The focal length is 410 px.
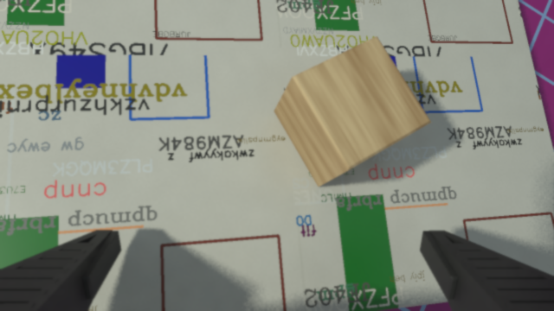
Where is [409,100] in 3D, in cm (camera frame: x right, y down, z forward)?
(4.3, -1.8, 13.4)

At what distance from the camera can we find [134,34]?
0.158 meters

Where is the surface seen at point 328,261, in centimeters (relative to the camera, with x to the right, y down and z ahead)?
(1.9, 3.9, 15.2)

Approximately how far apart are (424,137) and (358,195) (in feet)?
0.128

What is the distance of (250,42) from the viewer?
0.166 meters

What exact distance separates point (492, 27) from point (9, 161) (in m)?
0.206

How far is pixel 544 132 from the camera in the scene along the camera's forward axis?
183mm

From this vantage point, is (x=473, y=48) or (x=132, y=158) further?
(x=473, y=48)

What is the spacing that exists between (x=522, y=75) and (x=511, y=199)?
5.8 centimetres

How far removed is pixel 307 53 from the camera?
0.170m

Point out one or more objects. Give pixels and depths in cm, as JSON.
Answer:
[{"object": "box", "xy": [227, 170], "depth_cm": 15.3}, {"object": "cube", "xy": [348, 110], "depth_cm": 13.0}]

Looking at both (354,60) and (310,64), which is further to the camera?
(310,64)

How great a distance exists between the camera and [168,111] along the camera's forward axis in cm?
15.4

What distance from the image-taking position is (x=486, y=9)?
19.2cm

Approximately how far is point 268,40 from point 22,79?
0.302 feet

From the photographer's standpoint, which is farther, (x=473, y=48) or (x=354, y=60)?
(x=473, y=48)

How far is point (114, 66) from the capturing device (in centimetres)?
15.4

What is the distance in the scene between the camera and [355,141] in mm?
128
